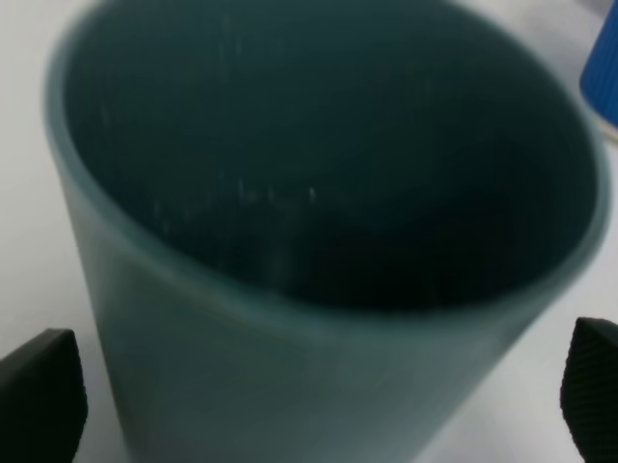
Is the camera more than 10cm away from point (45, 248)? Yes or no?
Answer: Yes.
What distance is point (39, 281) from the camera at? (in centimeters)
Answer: Approx. 17.1cm.
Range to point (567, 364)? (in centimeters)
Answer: Approx. 12.0cm.
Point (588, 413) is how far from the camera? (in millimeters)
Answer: Approx. 111mm.
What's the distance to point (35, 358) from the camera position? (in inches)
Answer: Approx. 4.0in.
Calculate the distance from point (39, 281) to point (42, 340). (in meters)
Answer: Approx. 0.067m.
